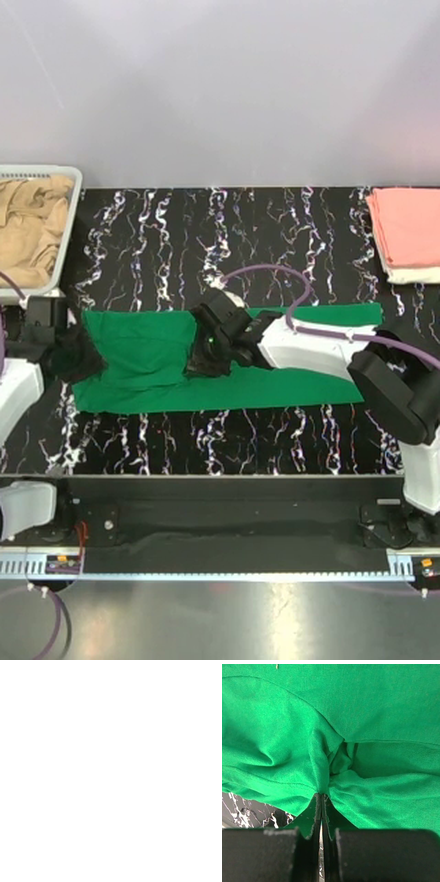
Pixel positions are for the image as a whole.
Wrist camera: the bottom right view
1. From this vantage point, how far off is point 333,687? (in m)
0.123
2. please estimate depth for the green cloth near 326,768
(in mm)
141
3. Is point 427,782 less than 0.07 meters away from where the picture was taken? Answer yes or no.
No.
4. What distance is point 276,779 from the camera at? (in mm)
174
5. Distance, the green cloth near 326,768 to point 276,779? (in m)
0.061
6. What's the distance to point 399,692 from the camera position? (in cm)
10.8
